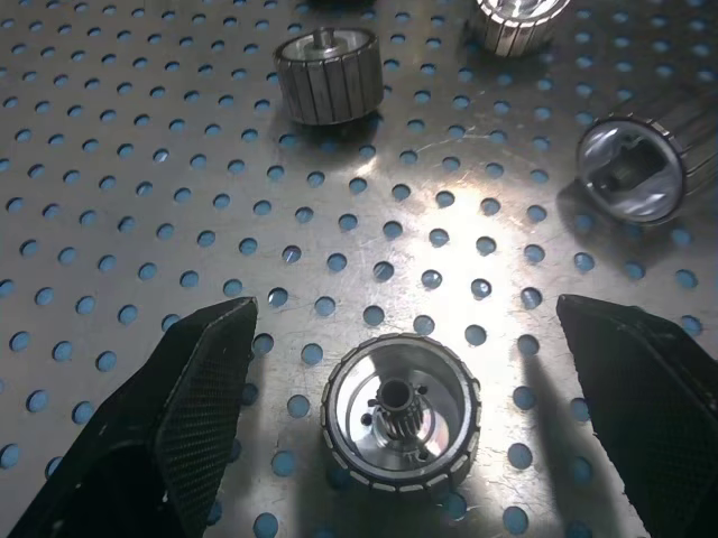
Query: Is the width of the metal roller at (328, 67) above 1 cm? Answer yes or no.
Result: yes
